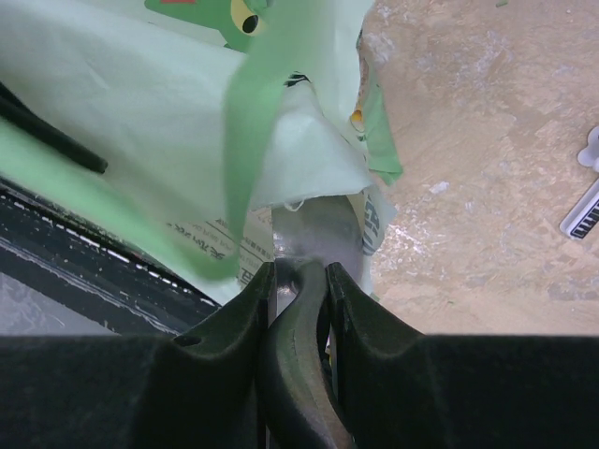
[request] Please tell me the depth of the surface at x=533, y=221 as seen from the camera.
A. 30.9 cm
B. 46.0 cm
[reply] A.
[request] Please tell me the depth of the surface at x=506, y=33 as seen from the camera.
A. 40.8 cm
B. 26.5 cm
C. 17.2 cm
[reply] B.
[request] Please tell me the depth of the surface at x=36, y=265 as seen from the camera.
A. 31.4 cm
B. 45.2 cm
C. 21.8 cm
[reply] B.
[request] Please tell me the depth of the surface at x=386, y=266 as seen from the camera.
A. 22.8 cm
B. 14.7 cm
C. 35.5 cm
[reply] C.
